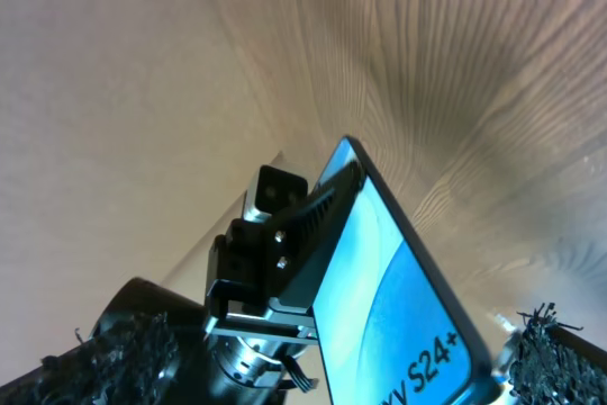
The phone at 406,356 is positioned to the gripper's right.
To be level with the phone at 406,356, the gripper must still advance 2.0cm.
